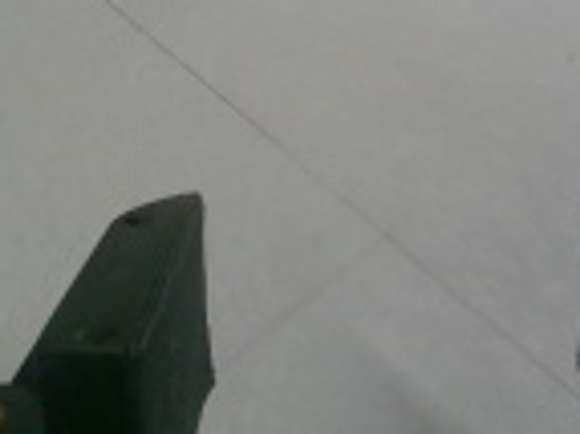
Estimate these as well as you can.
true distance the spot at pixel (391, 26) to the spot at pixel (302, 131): 0.036 meters
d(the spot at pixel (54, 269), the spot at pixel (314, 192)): 0.051 meters
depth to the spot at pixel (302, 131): 0.179 meters
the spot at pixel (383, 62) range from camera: 0.189 meters
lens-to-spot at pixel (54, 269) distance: 0.164 meters
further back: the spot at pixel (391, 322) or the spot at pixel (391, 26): the spot at pixel (391, 26)
